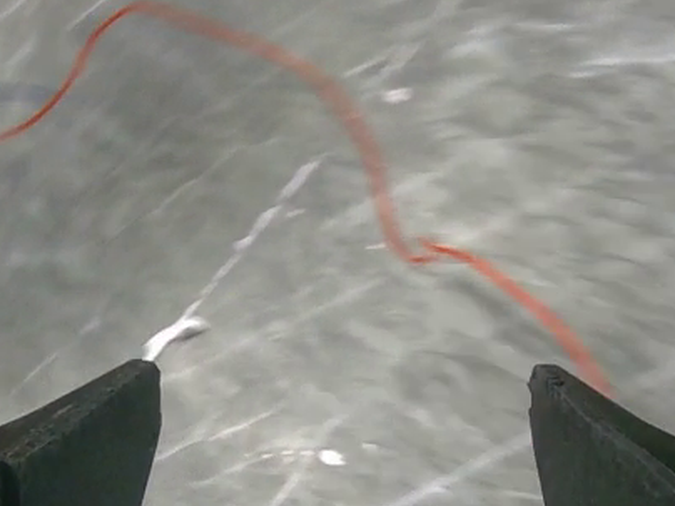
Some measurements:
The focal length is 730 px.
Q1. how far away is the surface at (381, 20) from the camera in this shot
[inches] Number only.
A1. 11.7

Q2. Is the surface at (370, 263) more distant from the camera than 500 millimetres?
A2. no

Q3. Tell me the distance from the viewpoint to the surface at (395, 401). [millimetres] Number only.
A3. 267

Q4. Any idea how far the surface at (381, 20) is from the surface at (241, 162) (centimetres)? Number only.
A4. 8.1

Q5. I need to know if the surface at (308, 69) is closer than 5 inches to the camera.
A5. no

